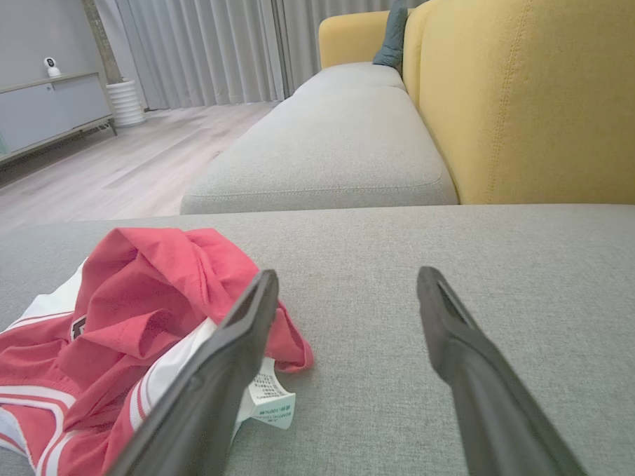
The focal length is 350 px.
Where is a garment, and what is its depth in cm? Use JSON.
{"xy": [104, 336], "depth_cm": 20.6}
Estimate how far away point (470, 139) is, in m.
0.600
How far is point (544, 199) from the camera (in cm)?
54.8
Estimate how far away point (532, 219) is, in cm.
40.9
